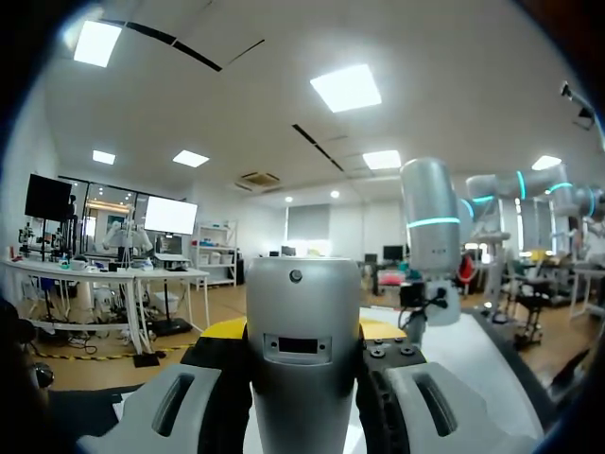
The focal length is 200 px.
How far is pixel (155, 220) away from pixel (328, 221)? Measure in feet.
=> 15.5ft
Pixel (155, 220) or pixel (247, 230), which one's closer?
=> pixel (155, 220)
i need the depth for pixel (468, 263)
Measure in feet.
=> 10.7ft
Does the gap between the lens and pixel (274, 234) exceed 40ft?
=> no
